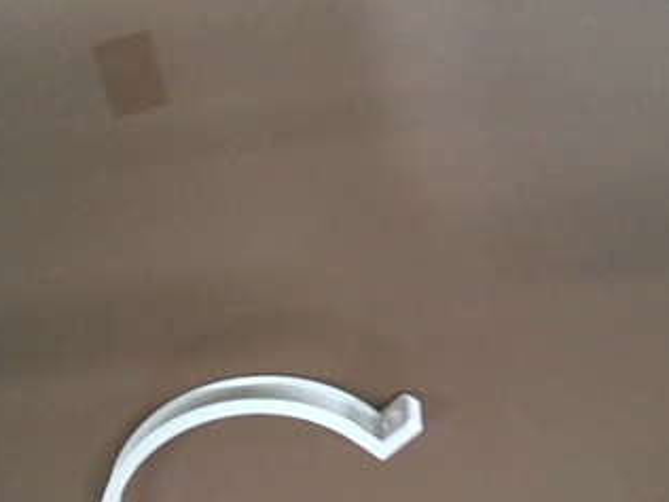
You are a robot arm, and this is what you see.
**At what distance from the camera does the white curved clip at pixel (159, 431) appear (mm)? Just the number.**
365

**does pixel (227, 204) exceed 200 millimeters in distance from the camera
Reply YES or NO.**
YES

**How far away does pixel (373, 293) sit from the point where this was shot (mm)? Just the number.**
373

**In this photo, does pixel (265, 452) lie less than 1000 millimeters from the point the shot was taken from? Reply YES or NO.**
YES

**How far away from the viewer does pixel (483, 159) sit (mm)? Just the number.**
358

**How far off is pixel (515, 380) from whoever took this picture (mm)? Just the number.**
392

**I want to know how far pixel (600, 77) is from the camera. Measure in mm. Just the number.**
351

